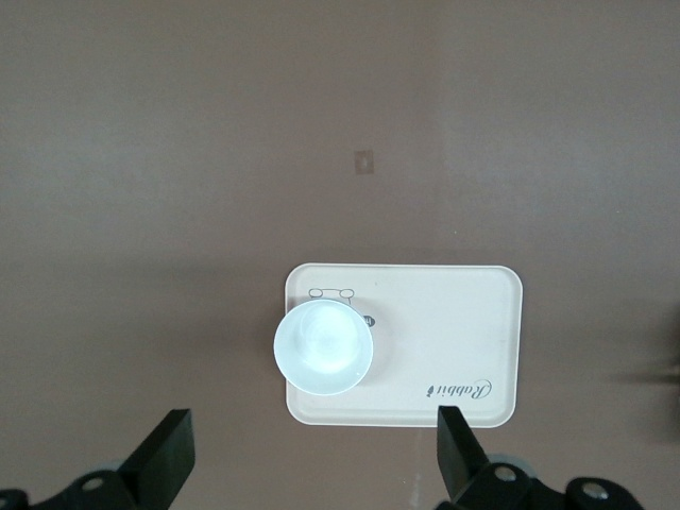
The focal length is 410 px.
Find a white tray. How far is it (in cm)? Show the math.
Position in the image: (442, 321)
Edge pixels: (402, 425), (404, 266)
Size in pixels = √((404 − 402)² + (425 − 266)²) = 159 px
Real size ≈ 21.8 cm
Depth = focal length × real size / size in pixels = 410 × 21.8 / 159 = 56.2 cm
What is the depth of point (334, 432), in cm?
56.4
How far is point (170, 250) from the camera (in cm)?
54.2
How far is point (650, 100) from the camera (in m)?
0.505
